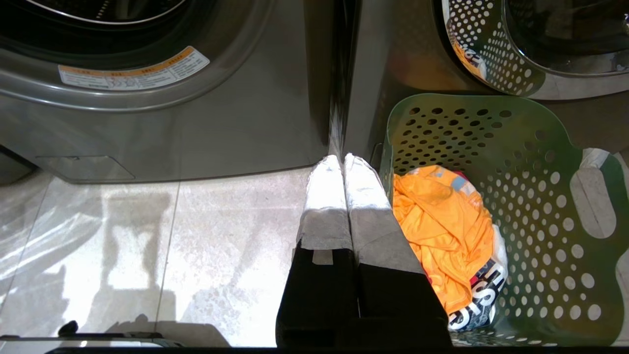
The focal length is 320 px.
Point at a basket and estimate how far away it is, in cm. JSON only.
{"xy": [492, 136], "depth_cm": 60.4}
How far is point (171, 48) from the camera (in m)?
0.491
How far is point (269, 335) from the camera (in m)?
0.651
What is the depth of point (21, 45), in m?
0.463
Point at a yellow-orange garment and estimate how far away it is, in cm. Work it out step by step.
Position in the image: (442, 214)
Edge pixels: (418, 168), (473, 274)
Size in the image = √((473 - 418)² + (274 - 168)²) = 119 px
Actual size ≈ 24.0 cm
Distance from the camera = focal length × actual size / size in the image = 320 × 24.0 / 119 = 64.5 cm
